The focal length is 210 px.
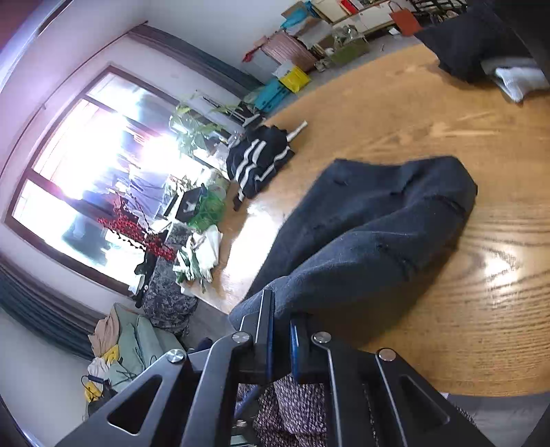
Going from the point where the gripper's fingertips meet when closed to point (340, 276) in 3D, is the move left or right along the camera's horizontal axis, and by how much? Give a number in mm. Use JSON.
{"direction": "right", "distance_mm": 37}

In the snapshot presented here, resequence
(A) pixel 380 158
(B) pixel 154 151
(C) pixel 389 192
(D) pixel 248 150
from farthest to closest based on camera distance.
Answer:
(B) pixel 154 151, (D) pixel 248 150, (A) pixel 380 158, (C) pixel 389 192

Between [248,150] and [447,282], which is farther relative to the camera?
[248,150]

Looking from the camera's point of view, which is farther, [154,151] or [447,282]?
[154,151]

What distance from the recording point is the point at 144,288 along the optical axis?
1.43 m

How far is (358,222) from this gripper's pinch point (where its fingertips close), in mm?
136

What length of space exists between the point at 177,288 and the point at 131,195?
180.3 centimetres

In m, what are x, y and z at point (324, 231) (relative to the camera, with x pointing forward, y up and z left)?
(0.236, 0.010, -0.055)

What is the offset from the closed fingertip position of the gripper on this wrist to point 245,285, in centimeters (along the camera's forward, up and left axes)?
(25.1, -4.7, 5.8)

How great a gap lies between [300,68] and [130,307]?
10.189 feet

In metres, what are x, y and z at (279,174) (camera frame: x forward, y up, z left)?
(0.460, 0.149, -0.008)

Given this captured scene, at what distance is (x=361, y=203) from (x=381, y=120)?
194 millimetres

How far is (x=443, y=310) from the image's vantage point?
0.448 feet

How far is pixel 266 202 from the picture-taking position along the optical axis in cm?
45.4

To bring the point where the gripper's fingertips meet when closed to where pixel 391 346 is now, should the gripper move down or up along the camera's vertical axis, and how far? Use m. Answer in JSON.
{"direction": "down", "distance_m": 0.064}

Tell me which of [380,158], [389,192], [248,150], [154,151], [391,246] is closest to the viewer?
[391,246]

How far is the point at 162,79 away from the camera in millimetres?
1840

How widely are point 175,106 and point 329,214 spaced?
2.81 meters

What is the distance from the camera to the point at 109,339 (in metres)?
1.04

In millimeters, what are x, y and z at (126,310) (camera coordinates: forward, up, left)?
(1373, -583, 1256)

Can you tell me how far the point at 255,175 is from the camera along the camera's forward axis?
508mm

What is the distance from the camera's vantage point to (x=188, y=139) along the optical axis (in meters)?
0.67

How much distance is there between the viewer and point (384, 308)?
7.23 inches

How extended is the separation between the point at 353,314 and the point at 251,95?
9.899ft

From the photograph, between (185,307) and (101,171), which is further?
(101,171)

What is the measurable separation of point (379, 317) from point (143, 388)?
203 mm

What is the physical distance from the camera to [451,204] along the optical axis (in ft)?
0.45
